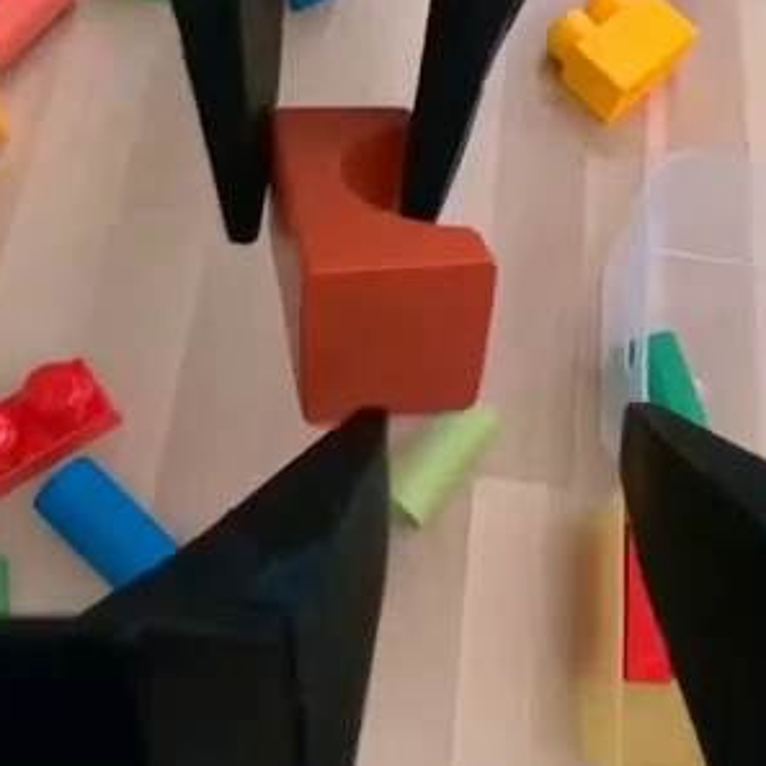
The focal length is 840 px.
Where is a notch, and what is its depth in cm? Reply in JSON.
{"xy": [300, 163], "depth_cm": 14.8}
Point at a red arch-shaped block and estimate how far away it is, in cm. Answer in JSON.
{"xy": [377, 292], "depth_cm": 12.4}
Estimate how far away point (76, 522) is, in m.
0.336
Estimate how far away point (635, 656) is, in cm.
33.4
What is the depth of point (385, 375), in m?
0.132
